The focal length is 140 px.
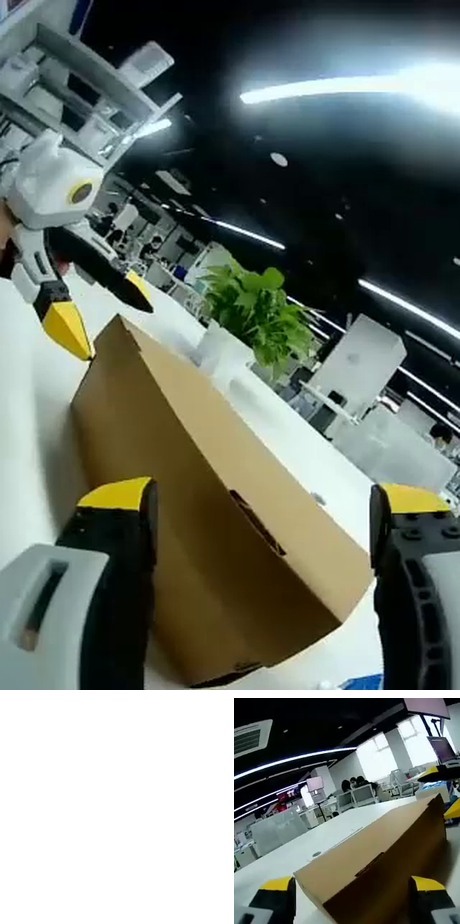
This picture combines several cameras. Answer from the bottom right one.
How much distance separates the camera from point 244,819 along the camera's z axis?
457.8 cm

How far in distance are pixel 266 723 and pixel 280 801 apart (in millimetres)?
1983

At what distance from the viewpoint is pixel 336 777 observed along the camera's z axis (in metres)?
6.37

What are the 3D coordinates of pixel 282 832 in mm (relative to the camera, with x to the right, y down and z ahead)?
(-532, 169, 1062)

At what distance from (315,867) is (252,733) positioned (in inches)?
101.33

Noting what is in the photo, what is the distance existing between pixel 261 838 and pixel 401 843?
3.586 feet

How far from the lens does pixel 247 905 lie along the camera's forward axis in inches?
11.23

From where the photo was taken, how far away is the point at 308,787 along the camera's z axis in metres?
3.62

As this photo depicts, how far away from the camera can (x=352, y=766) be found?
5.73 meters

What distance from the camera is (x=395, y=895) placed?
14.8cm

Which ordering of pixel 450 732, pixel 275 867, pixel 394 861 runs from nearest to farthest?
1. pixel 394 861
2. pixel 275 867
3. pixel 450 732

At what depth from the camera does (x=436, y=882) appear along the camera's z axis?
0.08 m

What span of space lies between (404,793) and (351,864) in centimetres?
276.2

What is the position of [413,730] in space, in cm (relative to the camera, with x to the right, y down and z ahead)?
(223.4, -274.8, 382.8)

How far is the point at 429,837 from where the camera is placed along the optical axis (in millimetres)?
211

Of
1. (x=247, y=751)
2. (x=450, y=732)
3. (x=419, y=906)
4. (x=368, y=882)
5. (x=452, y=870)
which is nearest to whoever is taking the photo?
(x=419, y=906)

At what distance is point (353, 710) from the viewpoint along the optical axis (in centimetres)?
290.3

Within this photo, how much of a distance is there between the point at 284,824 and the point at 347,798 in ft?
7.14

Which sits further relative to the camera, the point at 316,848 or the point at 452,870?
the point at 316,848

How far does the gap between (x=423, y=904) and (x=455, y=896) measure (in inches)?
5.83

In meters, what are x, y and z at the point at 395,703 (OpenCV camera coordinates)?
(1.351, -3.102, 3.015)

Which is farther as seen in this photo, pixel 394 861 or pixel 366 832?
pixel 366 832
